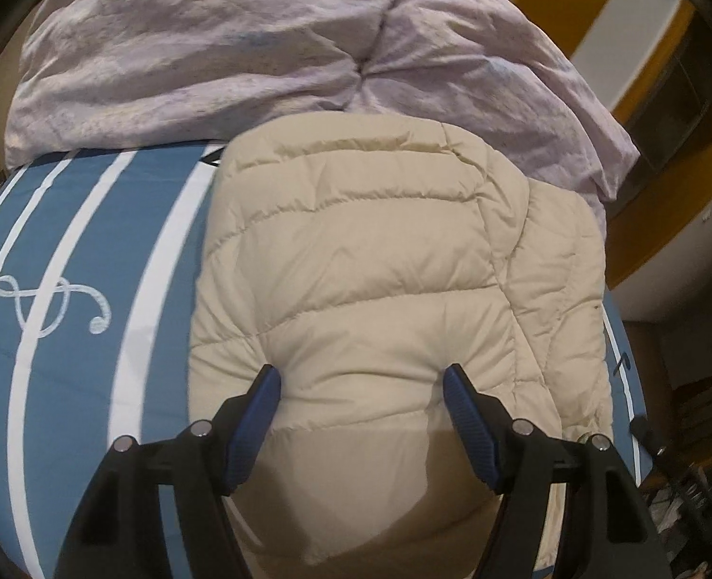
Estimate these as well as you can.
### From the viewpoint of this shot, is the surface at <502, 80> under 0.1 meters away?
no

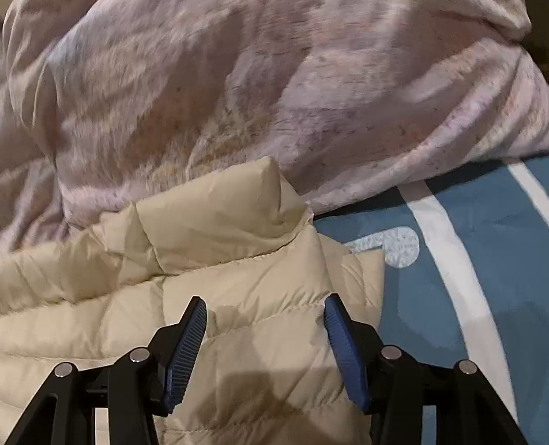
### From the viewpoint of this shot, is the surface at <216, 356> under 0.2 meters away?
yes

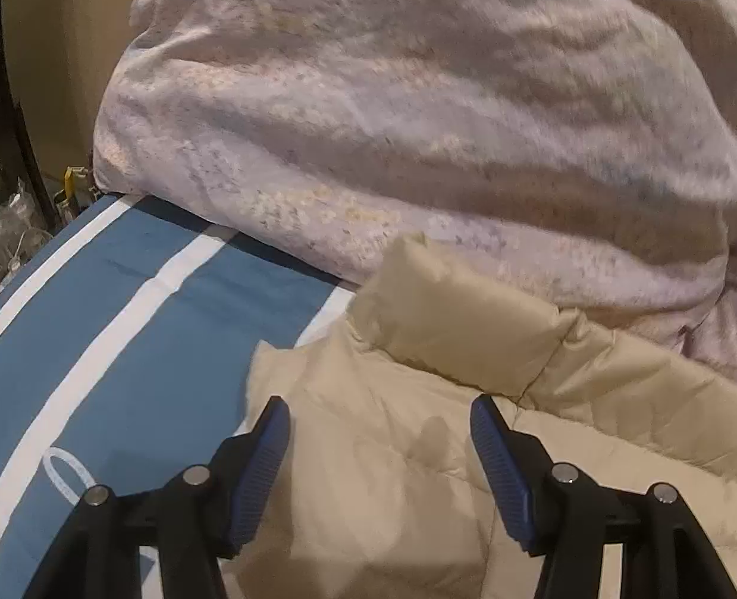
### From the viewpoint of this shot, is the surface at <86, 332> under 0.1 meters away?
no

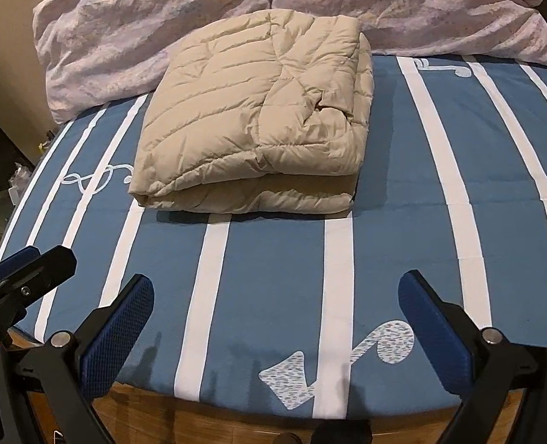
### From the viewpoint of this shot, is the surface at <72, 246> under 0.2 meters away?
no

